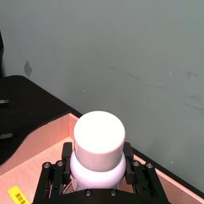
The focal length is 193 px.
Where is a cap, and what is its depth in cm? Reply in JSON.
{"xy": [99, 136], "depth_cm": 12.1}
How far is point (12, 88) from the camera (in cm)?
74.1
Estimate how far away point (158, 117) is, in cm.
41.6
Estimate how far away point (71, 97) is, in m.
0.64
